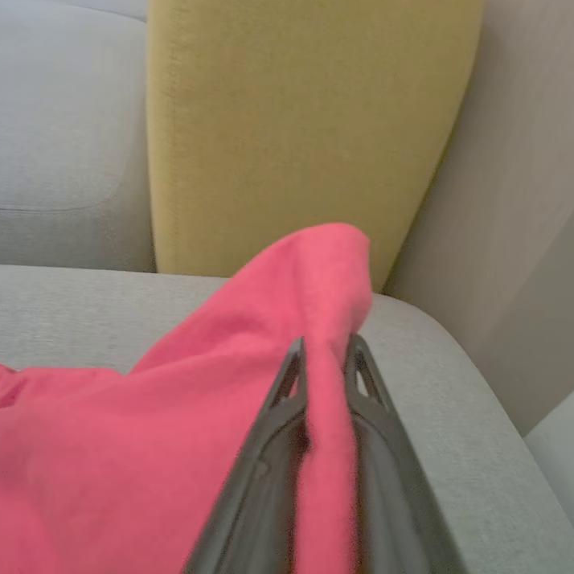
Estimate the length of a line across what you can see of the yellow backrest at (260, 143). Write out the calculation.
Physical span ≈ 30.8 cm
Edges: (147, 143), (447, 143)
Span in pixels = 447 − 147 = 300 px
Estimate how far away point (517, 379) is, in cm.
49.1
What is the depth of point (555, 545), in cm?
23.9
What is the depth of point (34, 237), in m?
0.425
